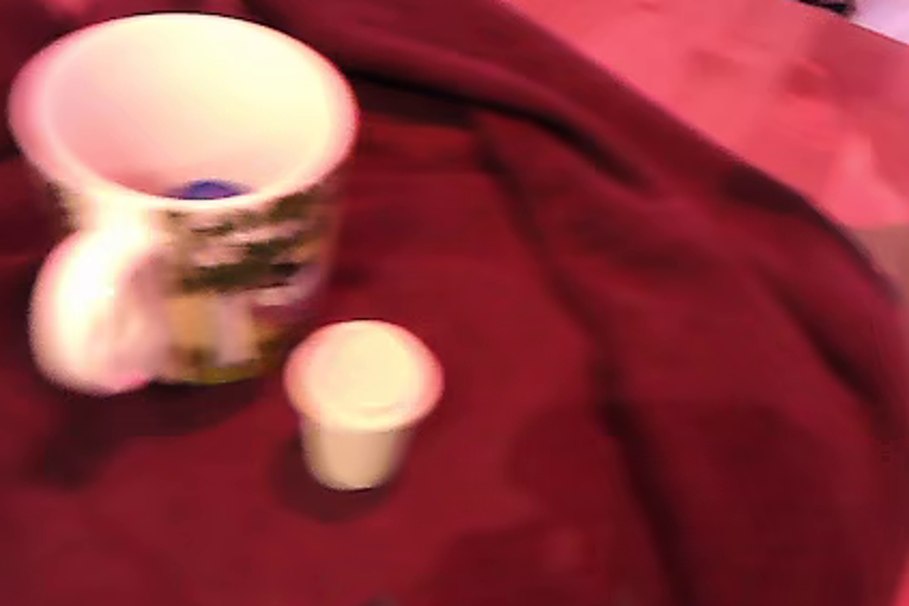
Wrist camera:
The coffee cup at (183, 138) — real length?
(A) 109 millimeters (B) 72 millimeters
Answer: (A)
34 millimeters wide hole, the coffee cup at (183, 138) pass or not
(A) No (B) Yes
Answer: (A)
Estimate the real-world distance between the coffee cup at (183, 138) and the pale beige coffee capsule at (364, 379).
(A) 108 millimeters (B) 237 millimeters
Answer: (A)
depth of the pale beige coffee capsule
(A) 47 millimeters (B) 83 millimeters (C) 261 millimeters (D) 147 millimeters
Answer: (C)
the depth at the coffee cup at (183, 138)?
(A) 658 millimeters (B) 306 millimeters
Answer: (B)
